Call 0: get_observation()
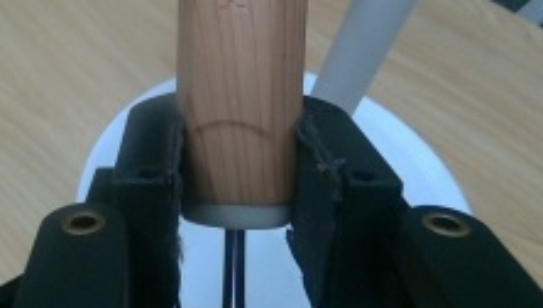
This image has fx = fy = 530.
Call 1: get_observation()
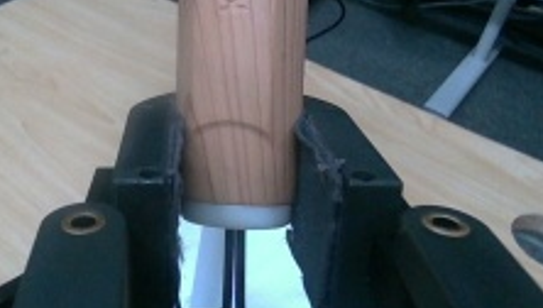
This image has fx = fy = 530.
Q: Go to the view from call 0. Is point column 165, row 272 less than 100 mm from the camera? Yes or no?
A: Yes
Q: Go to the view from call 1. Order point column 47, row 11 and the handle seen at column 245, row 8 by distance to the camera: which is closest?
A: The handle seen at column 245, row 8
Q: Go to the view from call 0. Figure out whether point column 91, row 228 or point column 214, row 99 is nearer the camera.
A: Point column 91, row 228
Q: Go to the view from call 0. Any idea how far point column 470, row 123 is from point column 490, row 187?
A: 49 mm
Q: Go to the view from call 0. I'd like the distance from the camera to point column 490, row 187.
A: 344 mm
